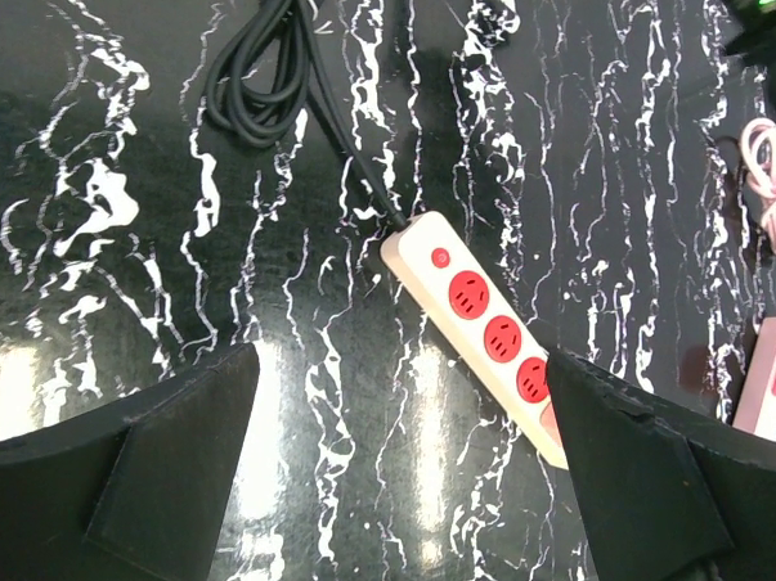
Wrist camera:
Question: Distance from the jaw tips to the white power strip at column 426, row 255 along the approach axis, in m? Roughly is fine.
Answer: 0.17 m

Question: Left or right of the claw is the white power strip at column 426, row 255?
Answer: Right

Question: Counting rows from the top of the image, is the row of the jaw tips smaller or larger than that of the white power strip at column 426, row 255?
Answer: Larger

